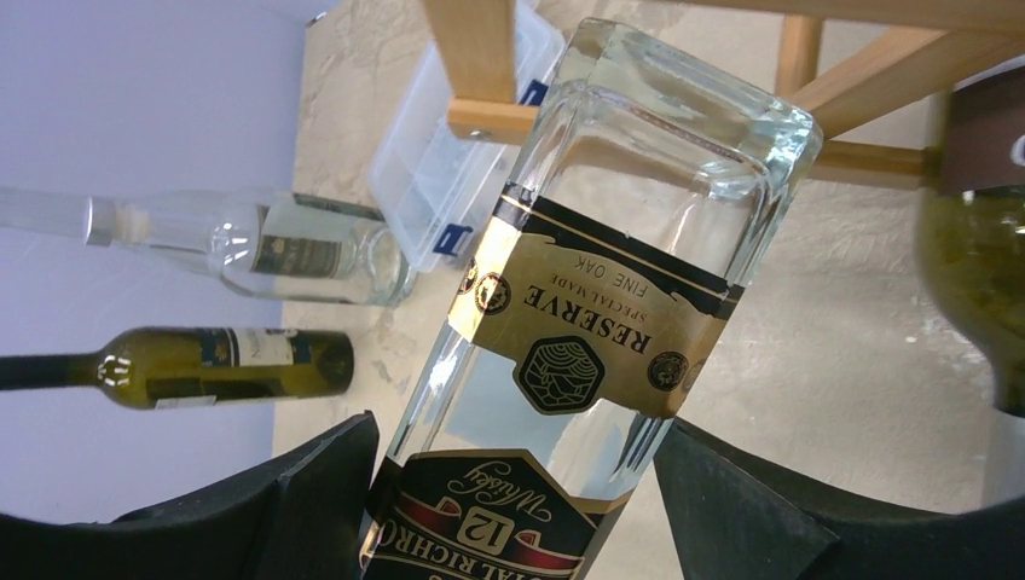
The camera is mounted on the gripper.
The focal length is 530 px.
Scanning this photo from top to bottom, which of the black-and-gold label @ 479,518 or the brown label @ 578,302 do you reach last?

the black-and-gold label

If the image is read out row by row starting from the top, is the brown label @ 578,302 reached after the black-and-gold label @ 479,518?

no

